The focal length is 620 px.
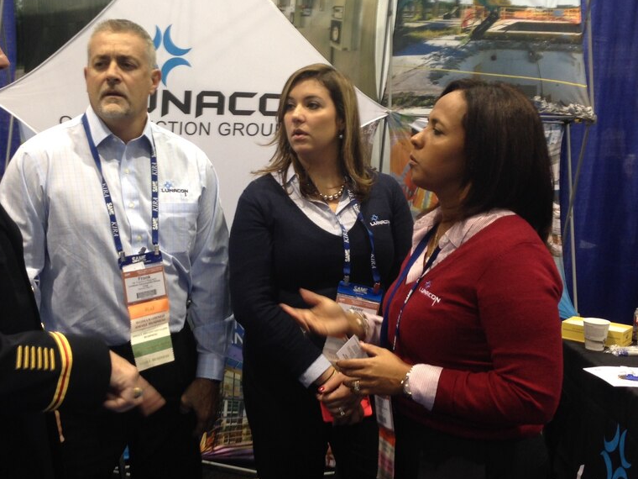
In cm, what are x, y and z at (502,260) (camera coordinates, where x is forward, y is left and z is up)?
(122, -35, -4)

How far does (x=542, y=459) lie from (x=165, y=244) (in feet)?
3.62

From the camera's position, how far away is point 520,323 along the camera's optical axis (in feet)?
3.91

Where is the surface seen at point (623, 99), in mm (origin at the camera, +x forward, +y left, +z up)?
(3572, -1682, 778)

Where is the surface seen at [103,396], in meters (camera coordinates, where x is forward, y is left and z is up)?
(1.15, 0.41, -0.30)

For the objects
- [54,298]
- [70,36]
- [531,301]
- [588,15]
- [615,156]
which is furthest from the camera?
[615,156]

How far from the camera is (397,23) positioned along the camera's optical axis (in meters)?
2.75

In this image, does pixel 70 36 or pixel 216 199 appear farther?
pixel 70 36

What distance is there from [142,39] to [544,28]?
6.29 ft

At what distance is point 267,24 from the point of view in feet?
8.28

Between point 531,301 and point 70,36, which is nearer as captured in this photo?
point 531,301

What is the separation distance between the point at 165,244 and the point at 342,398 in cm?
66

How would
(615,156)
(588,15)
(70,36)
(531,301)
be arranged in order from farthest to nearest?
(615,156), (588,15), (70,36), (531,301)

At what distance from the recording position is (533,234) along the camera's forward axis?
1.27 metres

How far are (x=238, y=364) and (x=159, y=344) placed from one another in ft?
3.97

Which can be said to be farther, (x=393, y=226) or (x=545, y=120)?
(x=545, y=120)

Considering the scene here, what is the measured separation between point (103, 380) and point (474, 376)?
723 mm

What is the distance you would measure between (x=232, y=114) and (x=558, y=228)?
1.66 meters

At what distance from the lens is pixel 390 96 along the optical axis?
2.74 m

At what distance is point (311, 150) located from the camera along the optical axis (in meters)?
1.87

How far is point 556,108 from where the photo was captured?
2872mm

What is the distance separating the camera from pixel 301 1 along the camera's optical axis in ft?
8.81

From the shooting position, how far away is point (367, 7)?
271cm
